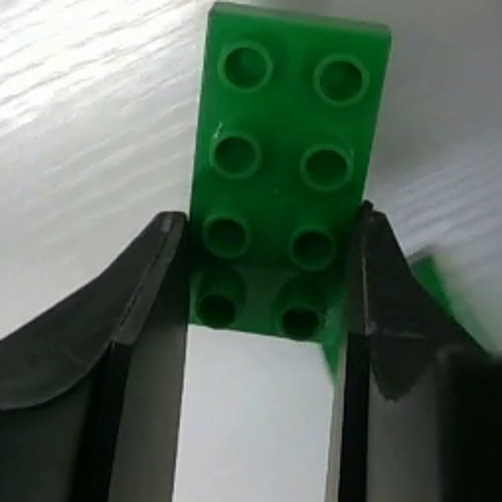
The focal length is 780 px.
- In this image, is the dark green lego at [295, 82] narrower than 7 cm? Yes or no?
- yes
- Let me know the depth of the dark green lego at [295, 82]. Answer in cm.
- roughly 13.0 cm
